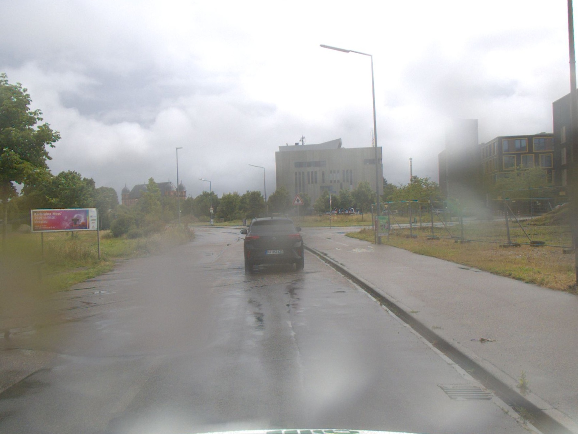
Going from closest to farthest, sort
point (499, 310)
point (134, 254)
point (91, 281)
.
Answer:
point (499, 310) < point (91, 281) < point (134, 254)

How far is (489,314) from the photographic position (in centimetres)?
843

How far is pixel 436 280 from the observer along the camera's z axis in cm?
1255

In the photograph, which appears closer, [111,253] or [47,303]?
[47,303]

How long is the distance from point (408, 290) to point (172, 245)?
26.8m

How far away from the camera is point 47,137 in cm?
2270

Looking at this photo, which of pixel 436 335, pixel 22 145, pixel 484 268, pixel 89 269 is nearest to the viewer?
pixel 436 335

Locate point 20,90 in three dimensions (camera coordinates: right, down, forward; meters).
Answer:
(-10.66, -4.79, 23.02)

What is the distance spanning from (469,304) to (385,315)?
1428 millimetres

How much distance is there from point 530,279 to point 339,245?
1622 cm

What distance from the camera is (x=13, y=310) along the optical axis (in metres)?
11.1

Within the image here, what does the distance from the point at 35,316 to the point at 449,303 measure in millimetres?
7322

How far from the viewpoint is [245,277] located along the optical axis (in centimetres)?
1615

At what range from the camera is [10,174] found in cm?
2178

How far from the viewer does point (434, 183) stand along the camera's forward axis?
79466mm

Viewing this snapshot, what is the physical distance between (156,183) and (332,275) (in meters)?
43.5

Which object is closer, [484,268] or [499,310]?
[499,310]

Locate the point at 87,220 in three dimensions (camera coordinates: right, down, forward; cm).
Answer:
(-784, 12, 2264)

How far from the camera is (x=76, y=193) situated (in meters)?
47.7

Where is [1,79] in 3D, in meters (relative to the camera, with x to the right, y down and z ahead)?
(-11.15, -5.08, 22.49)

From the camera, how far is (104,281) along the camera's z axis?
1611 centimetres

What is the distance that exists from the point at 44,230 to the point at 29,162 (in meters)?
2.92

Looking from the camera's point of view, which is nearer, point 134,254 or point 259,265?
point 259,265
